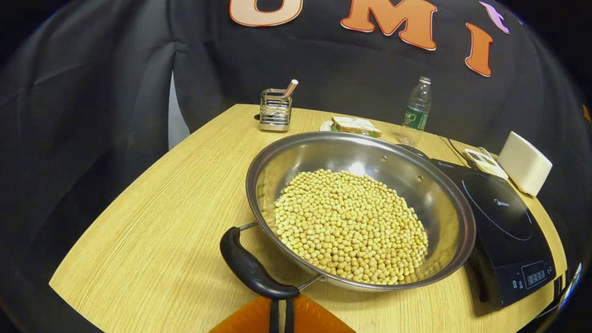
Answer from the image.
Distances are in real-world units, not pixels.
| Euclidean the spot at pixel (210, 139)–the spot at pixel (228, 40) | 21.6 inches |
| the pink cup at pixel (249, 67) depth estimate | not in the image |
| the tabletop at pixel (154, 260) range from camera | 6.9 inches |
